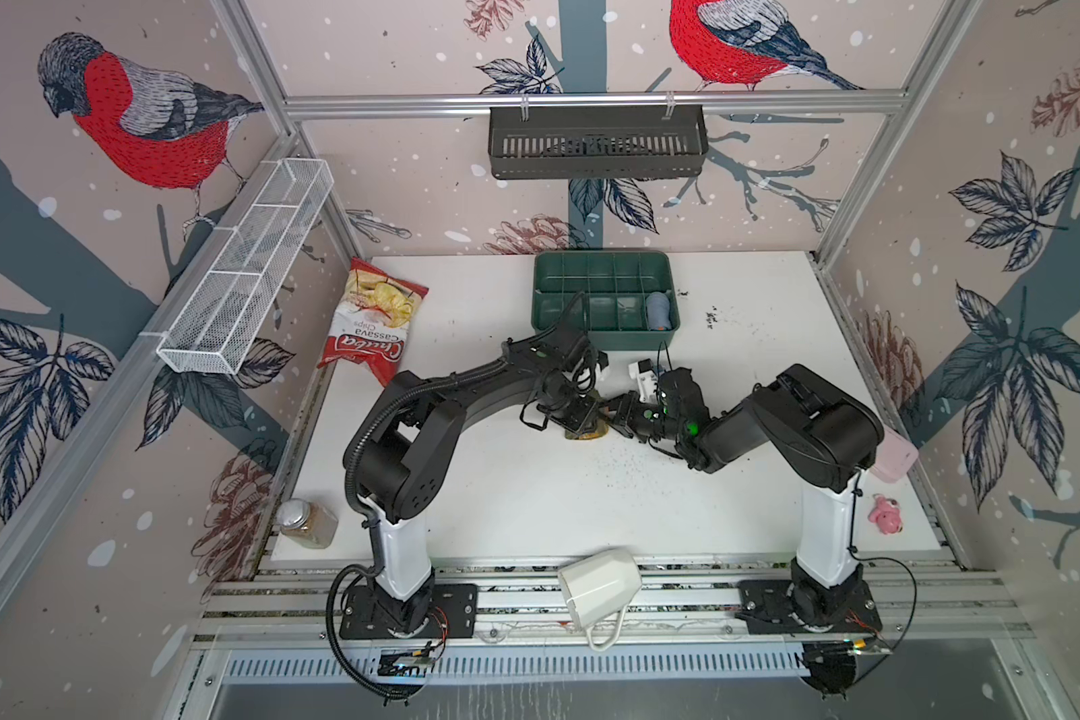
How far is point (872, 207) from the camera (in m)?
1.10
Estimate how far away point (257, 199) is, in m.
0.83
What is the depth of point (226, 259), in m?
0.76
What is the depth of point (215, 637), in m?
0.73
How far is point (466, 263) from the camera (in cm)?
125.1
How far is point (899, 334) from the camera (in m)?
0.98
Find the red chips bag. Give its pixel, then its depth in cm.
(376, 307), 105.3 cm
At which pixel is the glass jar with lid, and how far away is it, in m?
(312, 526), 0.762 m
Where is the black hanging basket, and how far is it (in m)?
(524, 145), 0.947 m
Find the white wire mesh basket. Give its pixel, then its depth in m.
(211, 330), 0.706 m
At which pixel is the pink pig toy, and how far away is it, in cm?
(885, 513), 81.9 cm
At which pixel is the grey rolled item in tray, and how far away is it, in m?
(657, 306), 1.040 m
